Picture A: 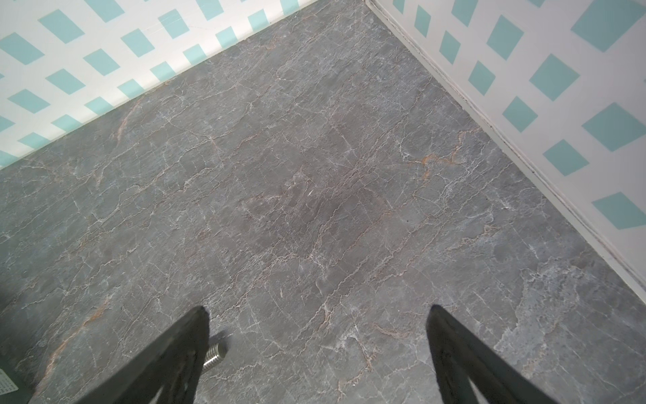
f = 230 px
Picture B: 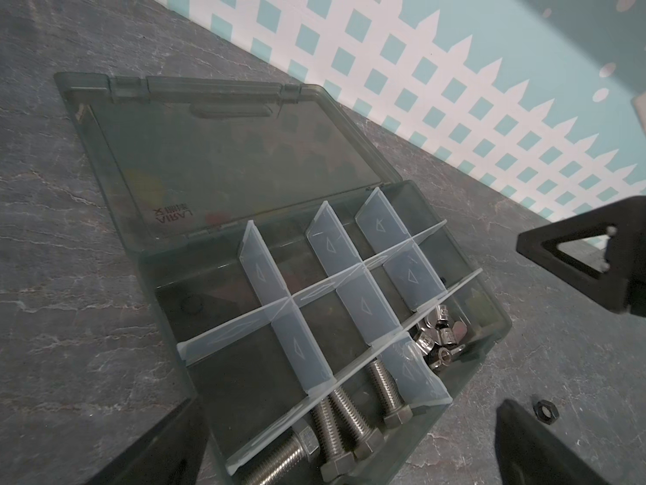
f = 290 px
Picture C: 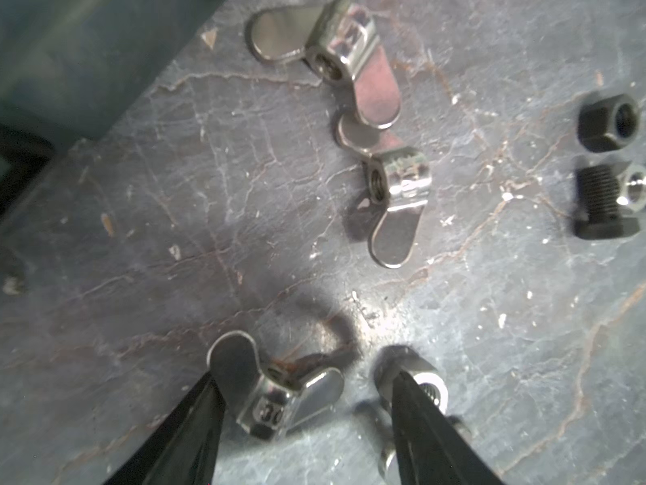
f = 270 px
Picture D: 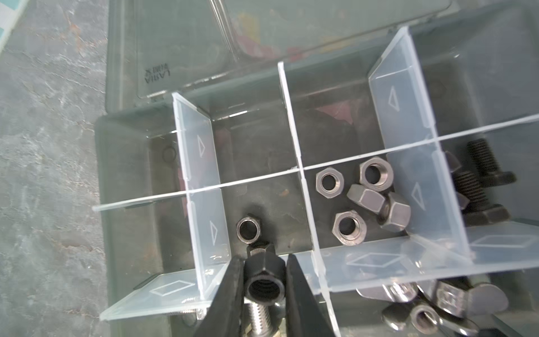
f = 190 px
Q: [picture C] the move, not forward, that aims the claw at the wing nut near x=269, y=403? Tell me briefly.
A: Roughly 12 mm left and 1 mm down.
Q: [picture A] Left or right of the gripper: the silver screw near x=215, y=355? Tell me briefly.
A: Left, judging by the image.
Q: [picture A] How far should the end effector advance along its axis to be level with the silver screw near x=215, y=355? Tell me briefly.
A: 61 mm in the pointing direction.
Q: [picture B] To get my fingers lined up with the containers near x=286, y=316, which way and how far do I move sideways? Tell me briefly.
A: Maybe 43 mm left.
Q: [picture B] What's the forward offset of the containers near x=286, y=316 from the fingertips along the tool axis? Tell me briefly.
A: Something like 111 mm.
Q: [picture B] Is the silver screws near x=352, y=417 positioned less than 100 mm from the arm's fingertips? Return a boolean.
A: false
